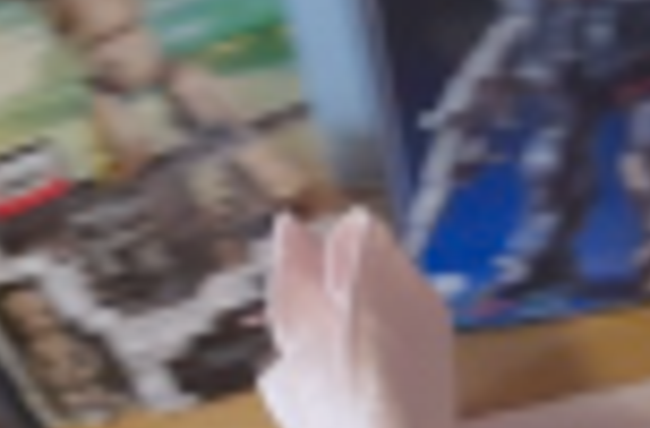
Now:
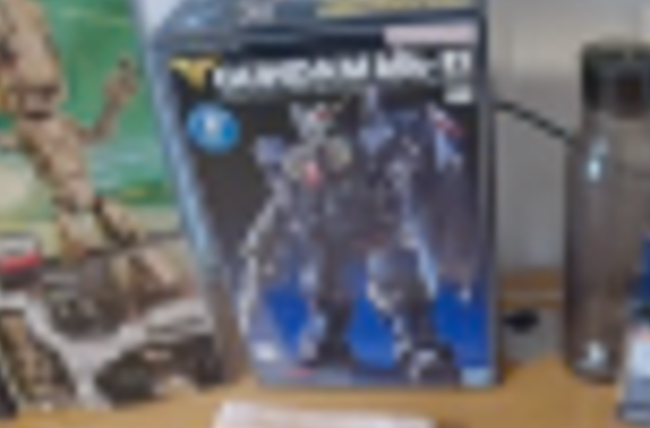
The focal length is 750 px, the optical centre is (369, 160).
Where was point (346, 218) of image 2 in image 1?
[621, 45]
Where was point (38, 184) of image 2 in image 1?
[56, 53]
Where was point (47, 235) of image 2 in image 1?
[75, 143]
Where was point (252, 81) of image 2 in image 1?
out of view
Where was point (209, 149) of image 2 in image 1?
out of view
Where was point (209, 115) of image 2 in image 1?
out of view
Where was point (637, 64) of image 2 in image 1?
out of view
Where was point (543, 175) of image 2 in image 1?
out of view
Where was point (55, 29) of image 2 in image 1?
out of view
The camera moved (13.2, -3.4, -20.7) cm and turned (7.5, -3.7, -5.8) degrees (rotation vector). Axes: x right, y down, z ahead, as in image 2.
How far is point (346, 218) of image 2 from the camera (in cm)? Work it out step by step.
In image 1: (621, 45)
Lens distortion: too large to triangulate
Depth by eye ≈ 48.3 cm
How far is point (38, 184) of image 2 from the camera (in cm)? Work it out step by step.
In image 1: (56, 53)
Lens distortion: too large to triangulate
Depth by eye ≈ 49.8 cm
